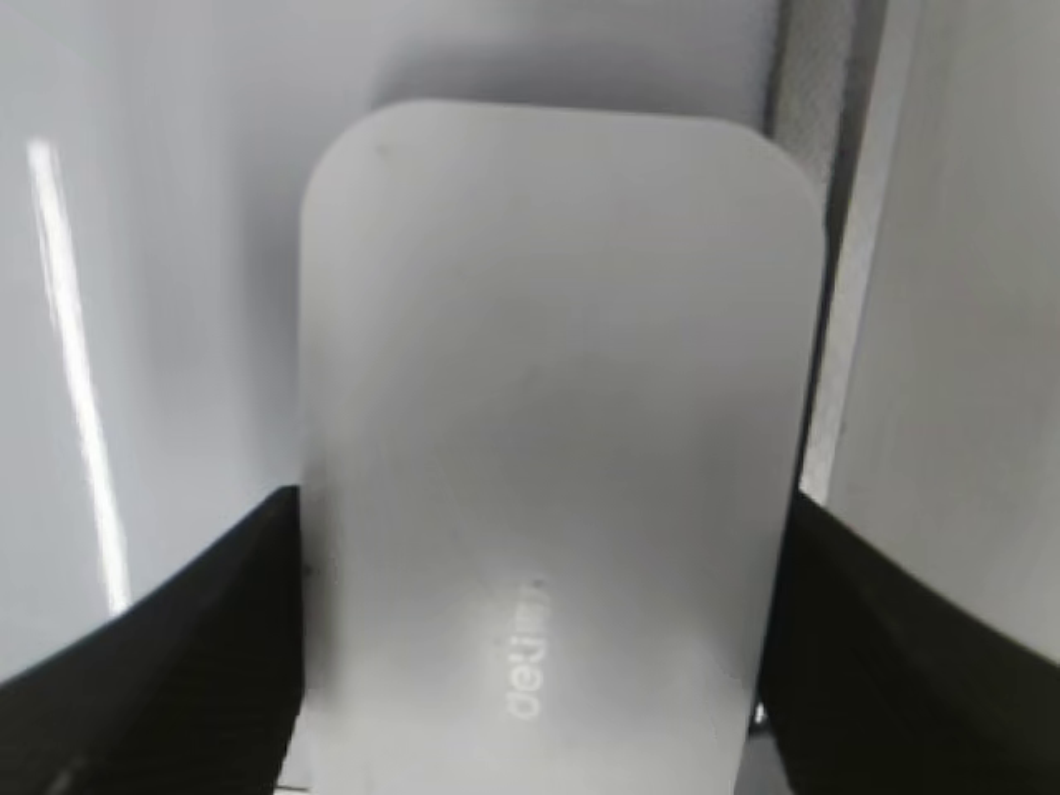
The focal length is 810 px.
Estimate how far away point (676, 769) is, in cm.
11.2
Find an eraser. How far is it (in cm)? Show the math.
Location: (557, 317)
Opposite edges: (305, 448), (797, 448)
Apparent span = 797 - 305 = 492 px
Real span ≈ 6.0 cm
Depth = focal length × real span / apparent span = 810 × 6.0 / 492 = 9.9 cm
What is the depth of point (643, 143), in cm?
9.1
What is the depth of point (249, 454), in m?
0.15
